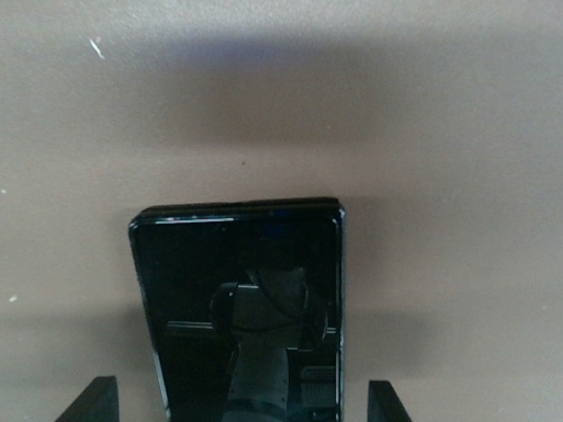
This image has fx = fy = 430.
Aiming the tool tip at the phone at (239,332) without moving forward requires 2 mm to the left and 26 mm up.
